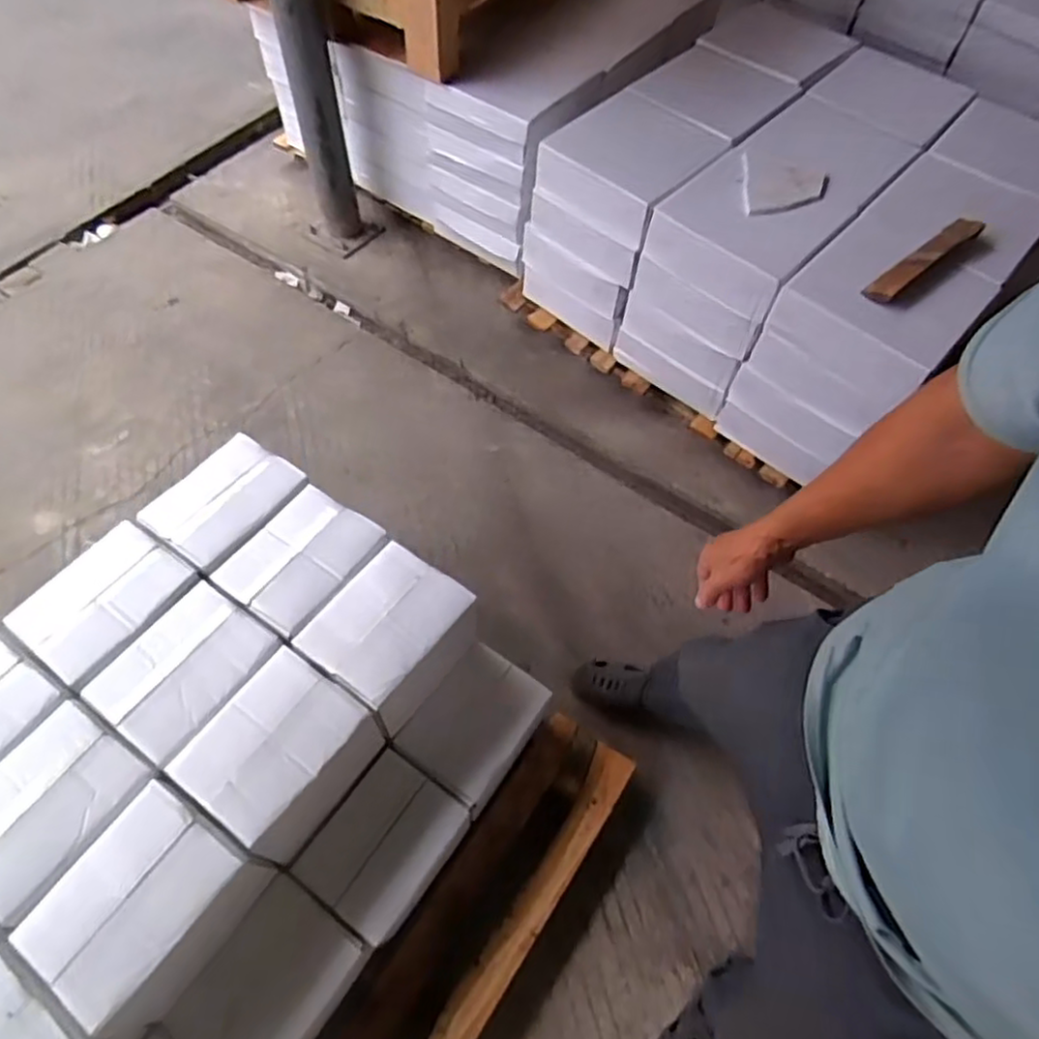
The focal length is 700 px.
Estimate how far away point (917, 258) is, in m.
1.40
